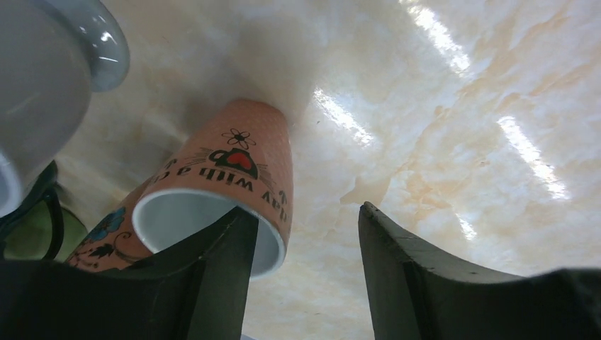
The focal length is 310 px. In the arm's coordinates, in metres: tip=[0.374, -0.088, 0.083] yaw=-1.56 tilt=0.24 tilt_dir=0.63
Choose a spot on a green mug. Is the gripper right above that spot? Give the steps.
Green mug: at (28, 237)
Spot straight below the gripper: (319, 138)
Offset right in the image: about -0.216 m
Offset up in the image: about -0.079 m
Image right, in the arm's axes = (cos(yaw), sin(yaw)) = (cos(-1.56), sin(-1.56)) = (0.011, -1.000)
Image up, in the arm's axes = (-sin(yaw), cos(yaw)) = (1.000, 0.011)
Move = offset right * image right + offset up * image up = -0.216 * (0.011, -1.000) + (-0.079) * (1.000, 0.011) = (-0.081, 0.215) m
Goal = tip + move = (0.374, -0.088) + (-0.081, 0.215) = (0.293, 0.127) m
Distance to move = sqrt((-0.081)^2 + 0.215^2) = 0.230 m
Lined up (within 0.02 m)? 0.230 >= 0.02, so no
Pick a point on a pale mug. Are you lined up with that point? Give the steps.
Pale mug: at (42, 85)
Spot straight below the gripper: (319, 138)
Offset right in the image: about -0.108 m
Offset up in the image: about 0.057 m
Image right, in the arm's axes = (cos(yaw), sin(yaw)) = (cos(-1.56), sin(-1.56)) = (0.011, -1.000)
Image up, in the arm's axes = (-sin(yaw), cos(yaw)) = (1.000, 0.011)
Move = offset right * image right + offset up * image up = -0.108 * (0.011, -1.000) + 0.057 * (1.000, 0.011) = (0.056, 0.109) m
Goal = tip + move = (0.374, -0.088) + (0.056, 0.109) = (0.430, 0.021) m
Distance to move = sqrt(0.056^2 + 0.109^2) = 0.123 m
Lined up (within 0.02 m)? 0.123 >= 0.02, so no
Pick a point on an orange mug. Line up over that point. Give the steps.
Orange mug: at (234, 170)
Spot straight below the gripper: (319, 138)
Offset right in the image: about -0.029 m
Offset up in the image: about 0.029 m (as if seen from straight overhead; perspective puts the point's pixel below the landing spot)
Image right, in the arm's axes = (cos(yaw), sin(yaw)) = (cos(-1.56), sin(-1.56)) = (0.011, -1.000)
Image up, in the arm's axes = (-sin(yaw), cos(yaw)) = (1.000, 0.011)
Move = offset right * image right + offset up * image up = -0.029 * (0.011, -1.000) + 0.029 * (1.000, 0.011) = (0.029, 0.029) m
Goal = tip + move = (0.374, -0.088) + (0.029, 0.029) = (0.403, -0.059) m
Distance to move = sqrt(0.029^2 + 0.029^2) = 0.041 m
Already lined up (within 0.02 m)? 0.041 >= 0.02, so no
